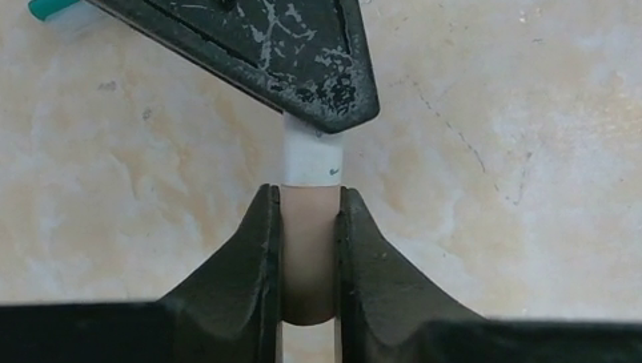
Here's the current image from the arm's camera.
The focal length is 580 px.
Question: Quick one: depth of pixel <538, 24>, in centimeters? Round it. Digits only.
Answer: 24

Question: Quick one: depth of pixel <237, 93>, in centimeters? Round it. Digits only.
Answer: 27

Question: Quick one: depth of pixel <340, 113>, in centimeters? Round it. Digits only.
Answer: 11

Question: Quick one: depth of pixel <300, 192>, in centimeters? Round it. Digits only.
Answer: 12

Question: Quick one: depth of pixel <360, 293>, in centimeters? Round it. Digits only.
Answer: 8

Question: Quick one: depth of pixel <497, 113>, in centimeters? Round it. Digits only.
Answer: 25

